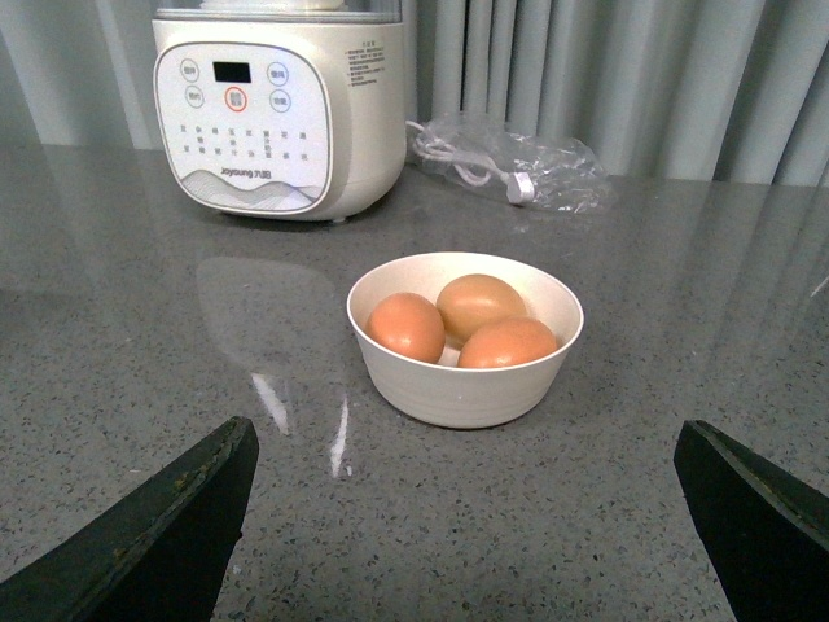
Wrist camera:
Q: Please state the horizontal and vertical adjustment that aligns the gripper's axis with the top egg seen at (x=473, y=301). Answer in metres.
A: Shift 0.022 m to the right and 0.062 m down.
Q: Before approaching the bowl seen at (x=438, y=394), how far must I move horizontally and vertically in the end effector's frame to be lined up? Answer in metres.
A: The sideways and vertical offset from the gripper's axis to the bowl seen at (x=438, y=394) is 0.002 m to the right and 0.074 m down.
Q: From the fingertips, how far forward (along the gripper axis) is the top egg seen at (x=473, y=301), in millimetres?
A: About 169 mm, forward only.
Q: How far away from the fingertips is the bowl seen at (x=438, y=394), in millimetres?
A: 128 mm.
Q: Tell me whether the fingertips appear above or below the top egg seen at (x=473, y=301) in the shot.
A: The fingertips appear below the top egg seen at (x=473, y=301) in the shot.
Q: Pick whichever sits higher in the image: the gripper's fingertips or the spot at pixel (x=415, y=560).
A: The gripper's fingertips are higher in the image.
